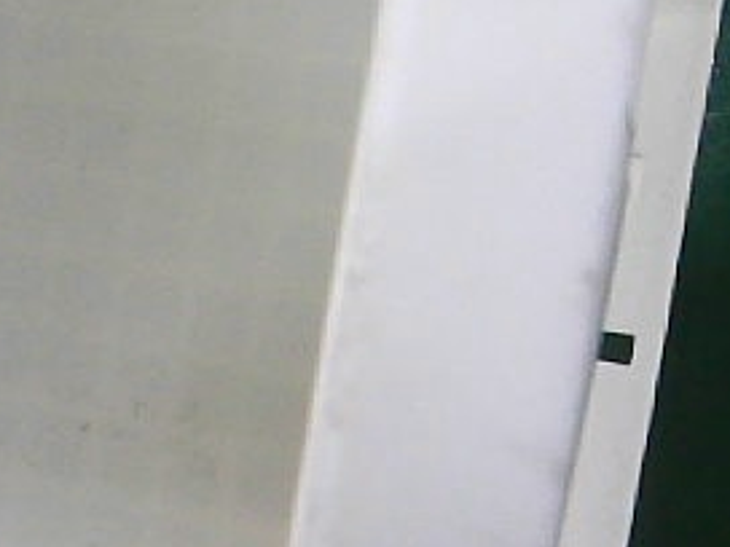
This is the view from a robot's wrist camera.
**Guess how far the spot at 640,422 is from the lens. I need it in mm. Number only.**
287

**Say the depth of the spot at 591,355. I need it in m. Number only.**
0.089

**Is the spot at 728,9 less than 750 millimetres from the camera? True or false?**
true

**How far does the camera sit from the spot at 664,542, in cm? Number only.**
32.0

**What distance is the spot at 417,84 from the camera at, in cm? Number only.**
9.0

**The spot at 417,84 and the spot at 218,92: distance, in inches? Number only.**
9.5

